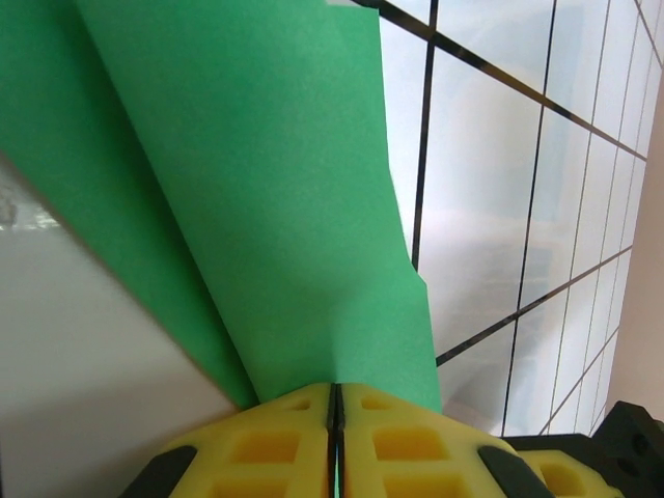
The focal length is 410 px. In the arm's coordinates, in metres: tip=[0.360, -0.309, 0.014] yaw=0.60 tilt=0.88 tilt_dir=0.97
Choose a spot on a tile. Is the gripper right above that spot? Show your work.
Tile: at (480, 160)
Going straight down, the gripper lands at: (319, 392)
Offset right in the picture ≈ 0.080 m
Offset up in the picture ≈ 0.055 m
Picture right, in the arm's axes = (cos(yaw), sin(yaw)) = (cos(0.60), sin(0.60)) = (0.825, 0.565)
Picture up, in the arm's axes = (-sin(yaw), cos(yaw)) = (-0.565, 0.825)
Move = offset right × picture right + offset up × picture up = 0.080 × (0.825, 0.565) + 0.055 × (-0.565, 0.825) = (0.035, 0.091) m
New position = tip + move = (0.360, -0.309) + (0.035, 0.091) = (0.395, -0.218) m
Distance to move = √(0.035² + 0.091²) = 0.097 m
Lined up (within 0.02 m)? 0.097 ≥ 0.02, so no
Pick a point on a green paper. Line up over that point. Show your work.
Green paper: at (252, 98)
Going straight down, the gripper lands at: (319, 392)
Offset right in the picture ≈ -0.020 m
Offset up in the picture ≈ 0.063 m
Picture right, in the arm's axes = (cos(yaw), sin(yaw)) = (cos(0.60), sin(0.60)) = (0.825, 0.565)
Picture up, in the arm's axes = (-sin(yaw), cos(yaw)) = (-0.565, 0.825)
Move = offset right × picture right + offset up × picture up = -0.020 × (0.825, 0.565) + 0.063 × (-0.565, 0.825) = (-0.052, 0.041) m
New position = tip + move = (0.360, -0.309) + (-0.052, 0.041) = (0.308, -0.268) m
Distance to move = √((-0.052)² + 0.041²) = 0.066 m
Lined up before moving (within 0.02 m)? 0.066 ≥ 0.02, so no
